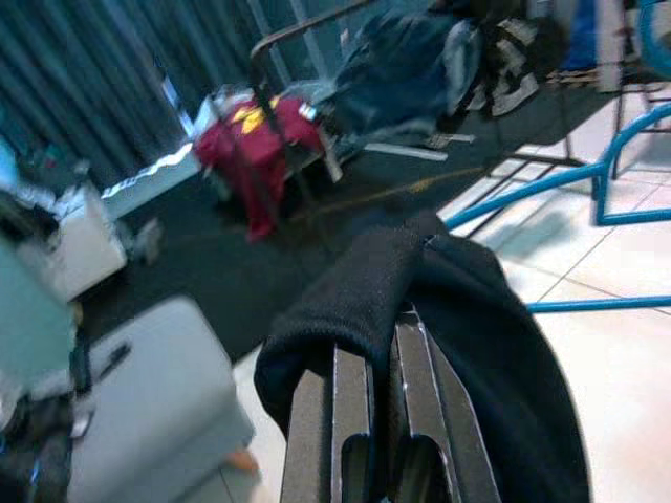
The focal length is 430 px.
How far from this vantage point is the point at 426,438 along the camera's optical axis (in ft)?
0.21

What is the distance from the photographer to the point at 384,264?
0.327ft

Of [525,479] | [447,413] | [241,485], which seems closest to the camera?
[447,413]

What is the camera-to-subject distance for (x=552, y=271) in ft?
3.97

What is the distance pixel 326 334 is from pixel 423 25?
44.24 inches

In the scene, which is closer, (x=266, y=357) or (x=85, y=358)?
(x=266, y=357)

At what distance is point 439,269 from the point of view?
0.367 feet

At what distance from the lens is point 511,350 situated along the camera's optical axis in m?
0.12

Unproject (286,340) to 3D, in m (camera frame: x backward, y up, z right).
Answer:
(-0.078, -0.017, -0.010)

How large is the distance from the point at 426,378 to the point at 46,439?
109.6cm

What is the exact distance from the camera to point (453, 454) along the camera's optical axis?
2.46 inches

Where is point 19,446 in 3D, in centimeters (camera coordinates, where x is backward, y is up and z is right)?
(-86.0, -40.3, -65.5)

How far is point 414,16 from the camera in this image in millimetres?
1028

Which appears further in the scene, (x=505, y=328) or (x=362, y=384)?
(x=505, y=328)

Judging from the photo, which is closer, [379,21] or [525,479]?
[525,479]

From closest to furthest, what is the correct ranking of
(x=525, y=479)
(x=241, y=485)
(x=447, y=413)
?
(x=447, y=413) < (x=525, y=479) < (x=241, y=485)

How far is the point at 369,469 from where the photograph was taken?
0.06 metres

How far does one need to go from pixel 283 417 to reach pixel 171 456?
0.97 meters

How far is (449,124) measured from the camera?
117.7cm

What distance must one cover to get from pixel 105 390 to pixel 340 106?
92.1cm

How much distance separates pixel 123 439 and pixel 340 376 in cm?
98.7

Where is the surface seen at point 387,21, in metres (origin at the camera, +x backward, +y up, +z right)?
(-1.026, 0.550, 0.112)

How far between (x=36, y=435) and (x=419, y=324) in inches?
43.40
